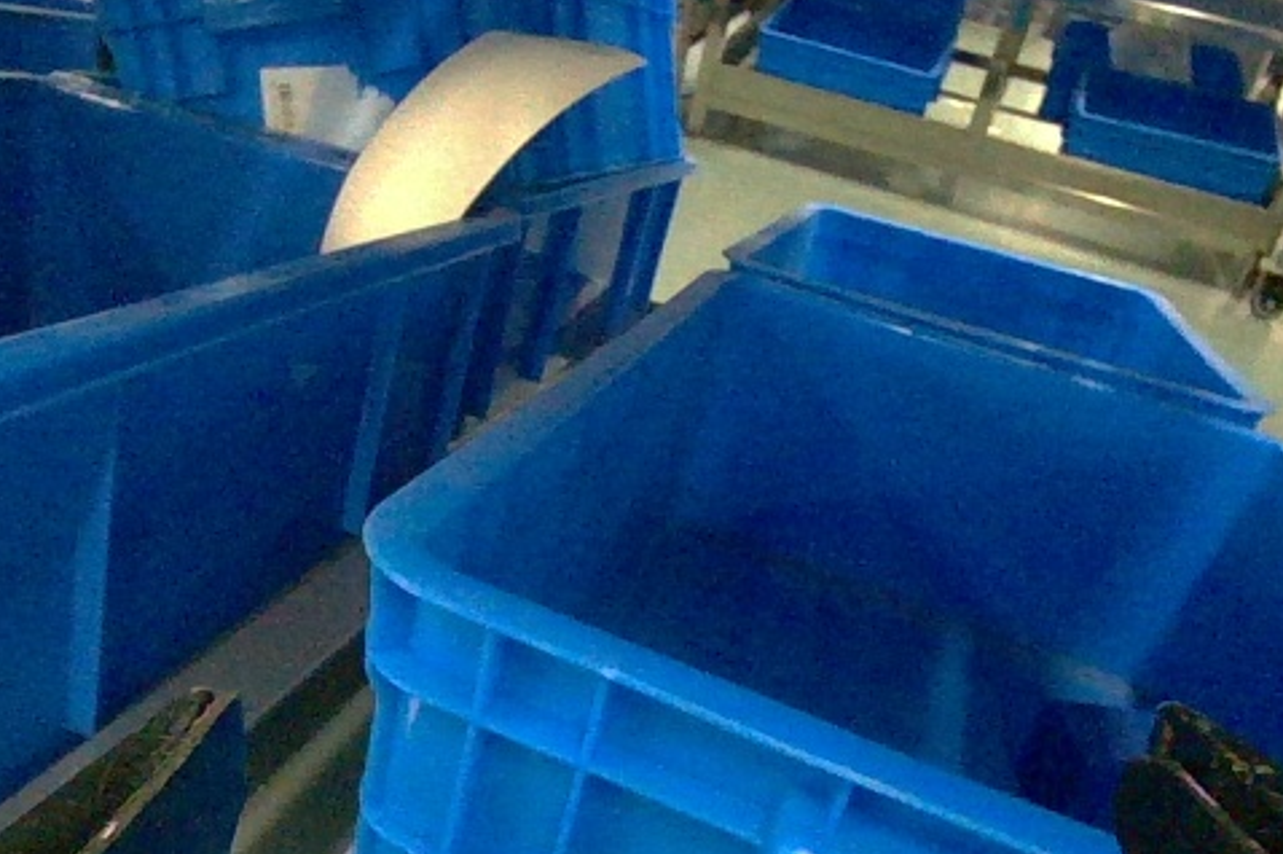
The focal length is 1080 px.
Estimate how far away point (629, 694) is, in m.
0.231
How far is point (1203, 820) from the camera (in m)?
0.090
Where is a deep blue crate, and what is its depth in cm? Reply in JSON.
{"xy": [1096, 326], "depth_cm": 95.1}
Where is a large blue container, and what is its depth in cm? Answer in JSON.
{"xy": [736, 627], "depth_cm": 59.7}
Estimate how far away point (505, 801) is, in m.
0.255
